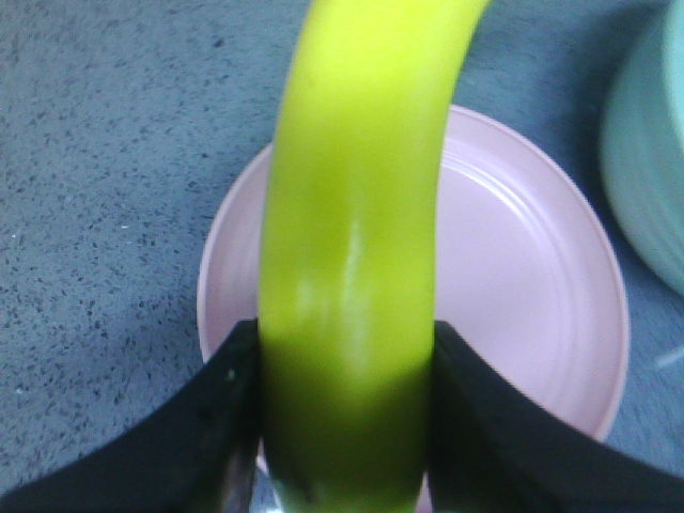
- farthest of the pink plate at (535, 310) and the surface at (453, 78): The pink plate at (535, 310)
- distance camera to the surface at (622, 220): 252 mm
- camera range to the surface at (647, 350): 276 mm
- the surface at (72, 137) distance from lens: 244 mm
- lens-to-surface at (190, 164) distance: 252 mm
